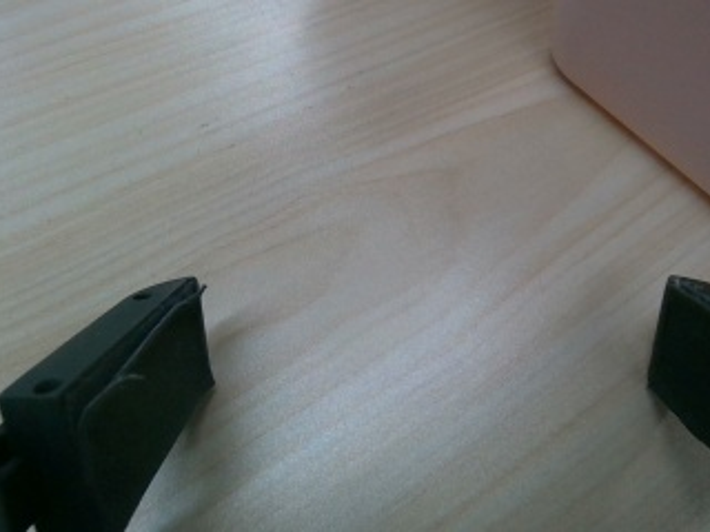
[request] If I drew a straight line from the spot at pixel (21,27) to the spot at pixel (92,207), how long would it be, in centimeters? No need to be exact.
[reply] ~8cm.
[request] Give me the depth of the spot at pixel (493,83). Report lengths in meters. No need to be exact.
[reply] ~0.14m.
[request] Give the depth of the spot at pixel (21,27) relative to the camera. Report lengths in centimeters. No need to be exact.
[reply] ~15cm.
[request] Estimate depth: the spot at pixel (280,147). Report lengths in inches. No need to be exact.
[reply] ~5in.
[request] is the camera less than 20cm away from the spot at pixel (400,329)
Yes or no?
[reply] Yes.
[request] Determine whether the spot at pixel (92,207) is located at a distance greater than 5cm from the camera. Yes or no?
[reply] Yes.
